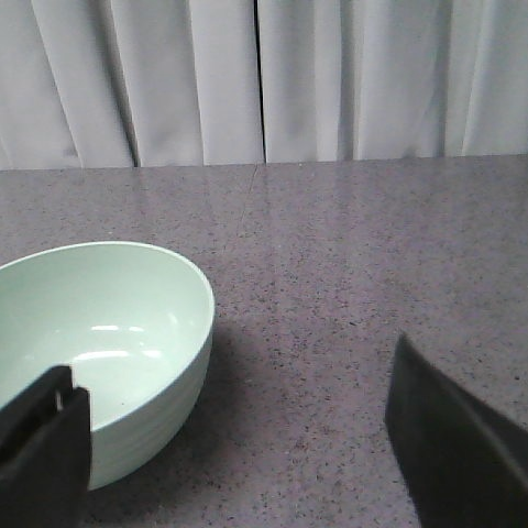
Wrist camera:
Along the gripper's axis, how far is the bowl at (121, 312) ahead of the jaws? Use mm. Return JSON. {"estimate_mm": 299}
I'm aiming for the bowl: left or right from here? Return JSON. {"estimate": "left"}
